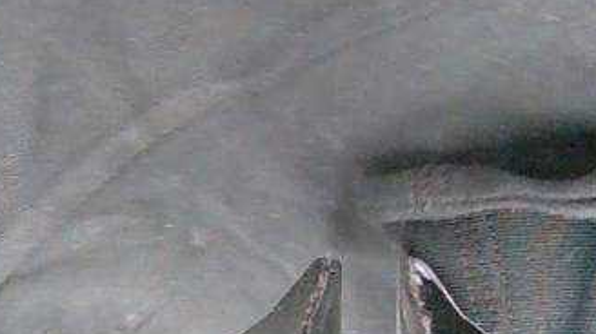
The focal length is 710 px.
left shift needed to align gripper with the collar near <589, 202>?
no
